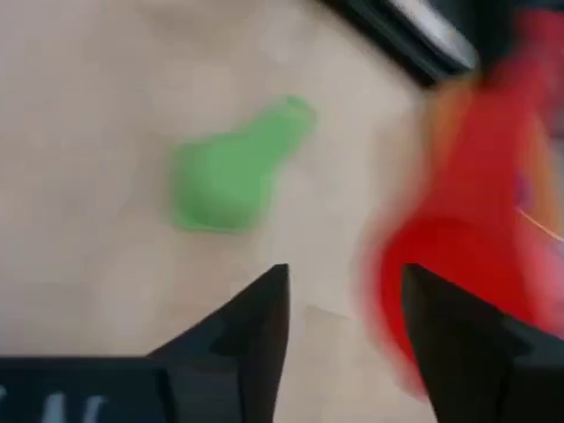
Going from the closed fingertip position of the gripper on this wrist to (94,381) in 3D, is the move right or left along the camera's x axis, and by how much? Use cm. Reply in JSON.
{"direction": "left", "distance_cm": 3.5}

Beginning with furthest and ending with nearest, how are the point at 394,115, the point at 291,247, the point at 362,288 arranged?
the point at 394,115 > the point at 362,288 > the point at 291,247

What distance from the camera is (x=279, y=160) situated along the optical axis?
276mm

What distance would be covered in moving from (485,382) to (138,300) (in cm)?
17.1

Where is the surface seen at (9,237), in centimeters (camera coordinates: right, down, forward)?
(-11.9, 1.2, 17.4)

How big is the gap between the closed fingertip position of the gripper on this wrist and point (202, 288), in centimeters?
12.7

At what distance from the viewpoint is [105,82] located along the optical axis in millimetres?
224

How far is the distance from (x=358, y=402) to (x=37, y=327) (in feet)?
0.633

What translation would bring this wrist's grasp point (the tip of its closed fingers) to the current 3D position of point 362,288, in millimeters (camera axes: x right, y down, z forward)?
(44, 39, 177)

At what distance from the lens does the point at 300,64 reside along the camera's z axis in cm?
33.1

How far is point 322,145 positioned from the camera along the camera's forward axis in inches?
12.35

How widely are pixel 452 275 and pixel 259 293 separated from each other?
0.149 feet

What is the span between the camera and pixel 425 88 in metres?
0.449

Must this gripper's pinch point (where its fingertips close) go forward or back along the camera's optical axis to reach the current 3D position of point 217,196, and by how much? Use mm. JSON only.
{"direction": "forward", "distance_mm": 104}

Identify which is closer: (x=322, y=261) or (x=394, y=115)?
(x=322, y=261)

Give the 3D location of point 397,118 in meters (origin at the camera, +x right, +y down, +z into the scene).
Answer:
(0.123, -0.099, 0.396)

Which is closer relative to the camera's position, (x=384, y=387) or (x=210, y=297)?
(x=210, y=297)

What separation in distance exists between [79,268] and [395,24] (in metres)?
0.410

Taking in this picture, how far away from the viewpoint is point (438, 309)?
7.8cm

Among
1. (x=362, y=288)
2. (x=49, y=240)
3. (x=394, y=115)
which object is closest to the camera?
(x=49, y=240)

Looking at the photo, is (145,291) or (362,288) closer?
(145,291)

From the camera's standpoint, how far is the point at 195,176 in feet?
0.691

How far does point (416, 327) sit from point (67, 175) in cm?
18.1

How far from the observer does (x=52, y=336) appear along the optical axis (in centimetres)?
17.1

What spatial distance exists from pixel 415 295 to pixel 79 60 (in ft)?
0.725

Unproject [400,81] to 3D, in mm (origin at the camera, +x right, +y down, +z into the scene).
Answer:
(134, -147, 423)

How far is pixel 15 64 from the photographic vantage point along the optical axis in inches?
7.87
